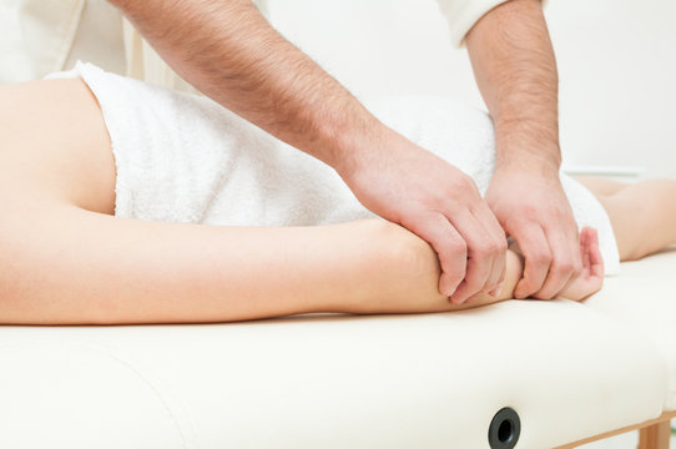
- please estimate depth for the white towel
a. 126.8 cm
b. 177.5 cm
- a. 126.8 cm
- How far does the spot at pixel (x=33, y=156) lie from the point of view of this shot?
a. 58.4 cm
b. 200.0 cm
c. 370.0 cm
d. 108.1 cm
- d. 108.1 cm
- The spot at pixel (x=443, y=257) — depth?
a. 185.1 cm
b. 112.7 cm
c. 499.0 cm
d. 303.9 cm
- b. 112.7 cm
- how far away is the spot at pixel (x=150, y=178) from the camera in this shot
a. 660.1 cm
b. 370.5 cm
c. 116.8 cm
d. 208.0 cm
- c. 116.8 cm
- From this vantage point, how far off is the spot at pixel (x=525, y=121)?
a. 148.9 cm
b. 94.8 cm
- a. 148.9 cm
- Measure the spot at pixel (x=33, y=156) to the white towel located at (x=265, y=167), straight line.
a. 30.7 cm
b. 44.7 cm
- a. 30.7 cm
